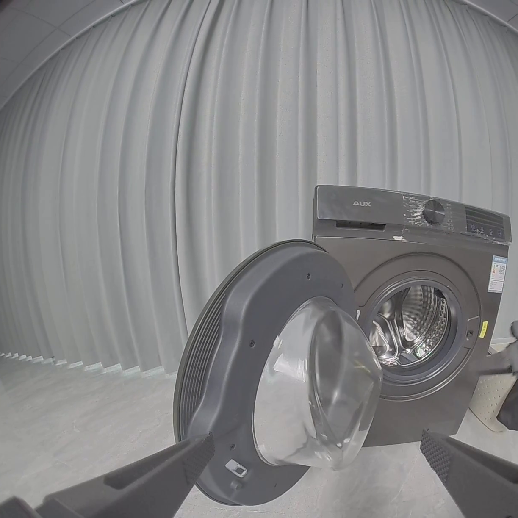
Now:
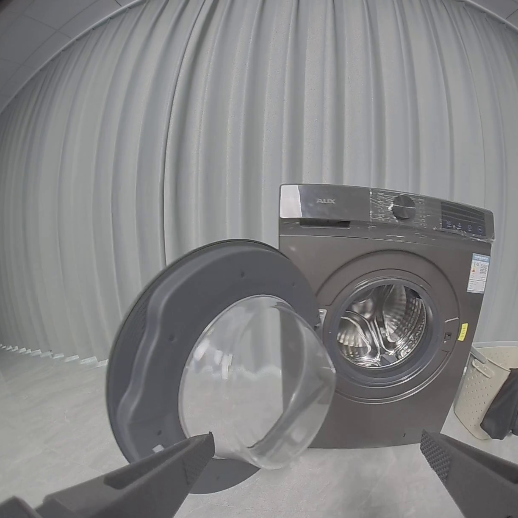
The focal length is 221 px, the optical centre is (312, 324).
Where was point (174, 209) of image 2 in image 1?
[186, 210]
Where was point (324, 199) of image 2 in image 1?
[360, 201]
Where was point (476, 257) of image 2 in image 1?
[496, 259]
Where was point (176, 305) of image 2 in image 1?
[257, 307]
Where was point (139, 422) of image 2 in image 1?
[215, 437]
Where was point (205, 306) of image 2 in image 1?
[280, 308]
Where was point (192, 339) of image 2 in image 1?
[269, 343]
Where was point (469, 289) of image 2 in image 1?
[490, 289]
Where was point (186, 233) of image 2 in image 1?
[198, 234]
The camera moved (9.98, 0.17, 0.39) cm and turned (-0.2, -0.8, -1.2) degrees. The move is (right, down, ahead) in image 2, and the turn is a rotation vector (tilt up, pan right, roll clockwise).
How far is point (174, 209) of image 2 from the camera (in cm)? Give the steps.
In image 1: (186, 210)
Lens distortion: too large to triangulate
Depth by eye ≈ 89.9 cm
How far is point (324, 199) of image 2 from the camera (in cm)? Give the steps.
In image 1: (360, 201)
Lens distortion: too large to triangulate
Depth by eye ≈ 47.4 cm
